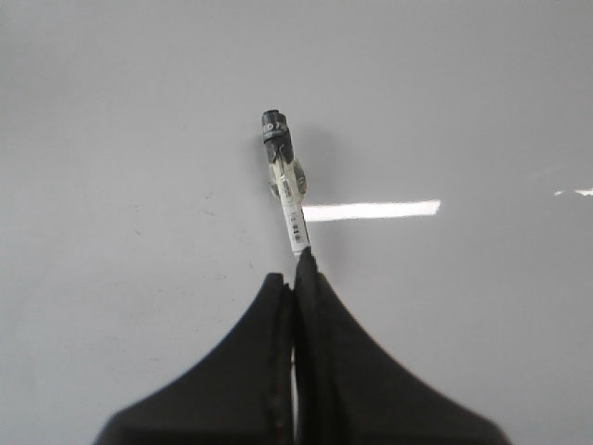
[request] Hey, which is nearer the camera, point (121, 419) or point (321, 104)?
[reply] point (121, 419)
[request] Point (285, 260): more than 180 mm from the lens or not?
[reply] yes
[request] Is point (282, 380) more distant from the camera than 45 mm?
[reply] yes
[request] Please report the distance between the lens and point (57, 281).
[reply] 355 mm
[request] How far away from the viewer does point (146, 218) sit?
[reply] 363 mm
